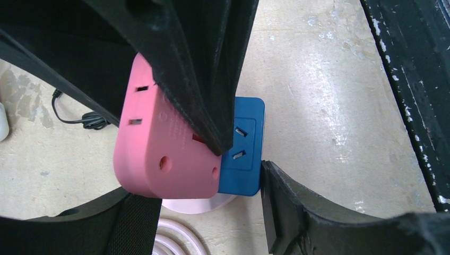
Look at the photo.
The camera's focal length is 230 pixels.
With x counting up from the image's left edge, would assigning the pink block at pixel (x=166, y=164)'s x to the blue socket block at pixel (x=241, y=160) by mistake give an x that is too small or too large?
a: too large
b: too small
Answer: b
For which would a laser rangefinder at the camera measure a shorter light flight time: the pink block at pixel (x=166, y=164) or the blue socket block at pixel (x=241, y=160)?
a: the blue socket block
b: the pink block
Answer: b
For a viewer looking at a mirror reflection of this photo, which item sits on the right-hand side, the pink block at pixel (x=166, y=164) or the blue socket block at pixel (x=241, y=160)?
a: the blue socket block
b: the pink block
Answer: b
